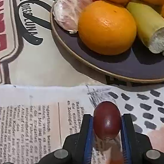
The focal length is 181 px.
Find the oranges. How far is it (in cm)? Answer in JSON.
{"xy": [107, 27], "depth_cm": 16.5}
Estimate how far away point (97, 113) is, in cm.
12.2
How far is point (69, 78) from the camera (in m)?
0.177
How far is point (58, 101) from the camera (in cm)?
16.0
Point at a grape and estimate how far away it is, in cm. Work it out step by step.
Position in the image: (106, 124)
Endpoints: (107, 101), (107, 138)
Size in pixels = 138 - 101 = 37 px
Actual size ~ 2.6 cm
Distance = focal length * actual size / size in pixels = 181 * 2.6 / 37 = 12.7 cm
